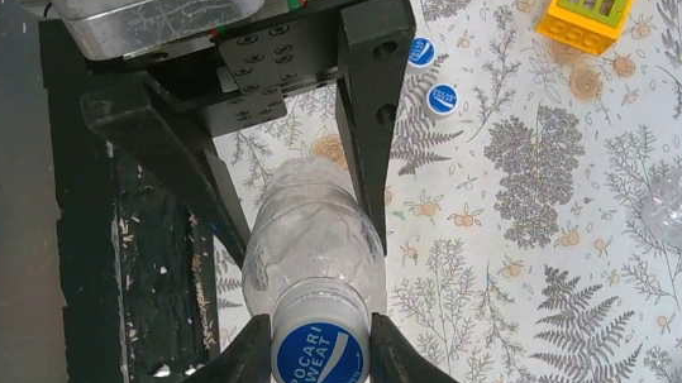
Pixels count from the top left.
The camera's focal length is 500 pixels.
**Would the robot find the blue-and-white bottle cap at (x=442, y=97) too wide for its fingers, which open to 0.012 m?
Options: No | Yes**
Yes

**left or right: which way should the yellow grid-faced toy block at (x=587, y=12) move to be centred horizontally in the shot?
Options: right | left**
left

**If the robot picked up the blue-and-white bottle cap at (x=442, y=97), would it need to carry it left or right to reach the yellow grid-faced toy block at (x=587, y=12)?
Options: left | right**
right

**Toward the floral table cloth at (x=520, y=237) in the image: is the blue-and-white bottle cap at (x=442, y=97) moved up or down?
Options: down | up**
down

